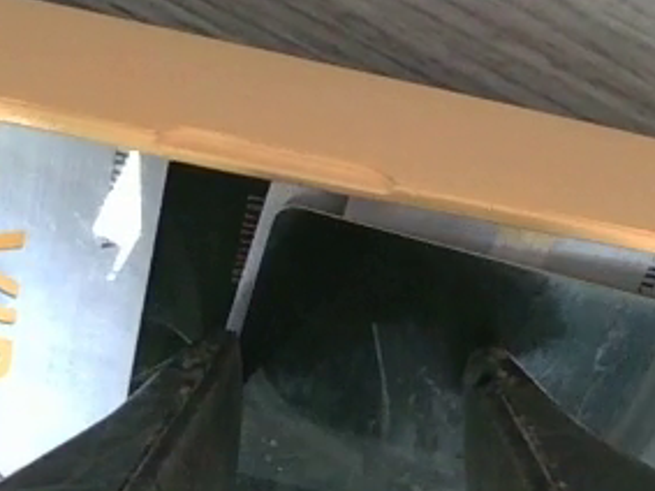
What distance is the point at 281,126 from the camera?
113 millimetres

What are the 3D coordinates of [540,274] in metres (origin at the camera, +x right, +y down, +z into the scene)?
(0.030, 0.004, 0.141)

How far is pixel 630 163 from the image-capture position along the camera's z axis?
131 mm

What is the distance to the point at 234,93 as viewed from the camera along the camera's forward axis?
4.66 inches

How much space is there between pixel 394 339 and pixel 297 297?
0.052 ft

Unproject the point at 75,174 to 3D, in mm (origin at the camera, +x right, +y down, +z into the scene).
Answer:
(-34, -10, 137)

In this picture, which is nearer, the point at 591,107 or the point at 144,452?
the point at 144,452

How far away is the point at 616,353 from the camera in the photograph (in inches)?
5.75

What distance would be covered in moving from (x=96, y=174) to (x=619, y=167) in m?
0.069

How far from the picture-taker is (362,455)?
0.517 ft

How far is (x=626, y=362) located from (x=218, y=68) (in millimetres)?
73

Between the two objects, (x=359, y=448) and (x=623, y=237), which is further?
(x=359, y=448)

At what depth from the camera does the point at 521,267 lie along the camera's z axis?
0.140 meters

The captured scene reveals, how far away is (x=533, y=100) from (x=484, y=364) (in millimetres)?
43

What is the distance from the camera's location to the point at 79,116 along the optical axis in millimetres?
104

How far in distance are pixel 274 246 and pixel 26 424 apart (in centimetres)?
5.1

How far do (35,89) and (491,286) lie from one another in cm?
6.8

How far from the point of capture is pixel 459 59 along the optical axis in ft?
0.476

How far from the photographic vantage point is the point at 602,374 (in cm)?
14.8

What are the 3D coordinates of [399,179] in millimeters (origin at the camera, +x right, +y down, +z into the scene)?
(8, -7, 110)
